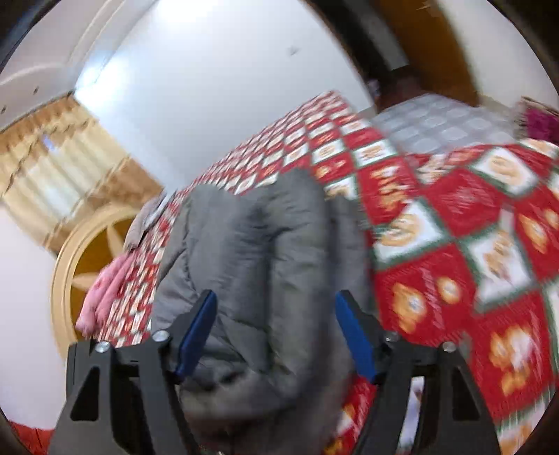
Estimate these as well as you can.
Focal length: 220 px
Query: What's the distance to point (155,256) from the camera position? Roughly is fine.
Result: It's roughly 0.80 m from the lens.
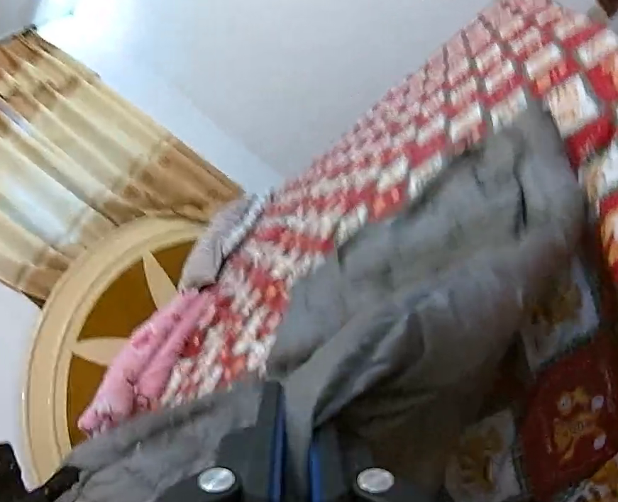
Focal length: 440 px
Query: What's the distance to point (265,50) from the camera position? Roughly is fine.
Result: It's roughly 2.38 m from the lens.
